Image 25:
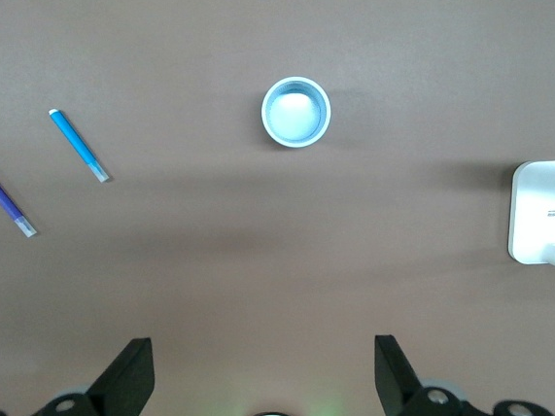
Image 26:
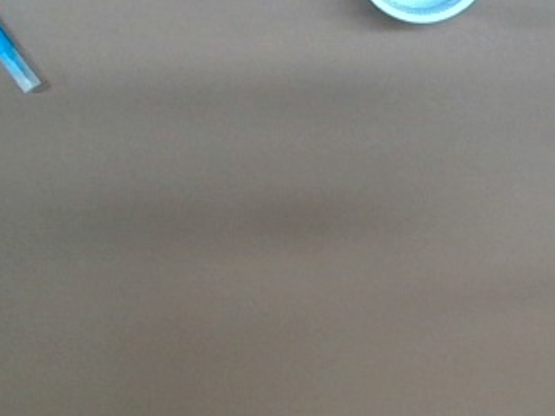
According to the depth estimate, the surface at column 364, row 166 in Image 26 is 0.61 meters from the camera.
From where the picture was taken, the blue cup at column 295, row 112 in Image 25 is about 0.56 meters away.
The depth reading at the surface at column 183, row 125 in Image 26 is 0.62 meters.
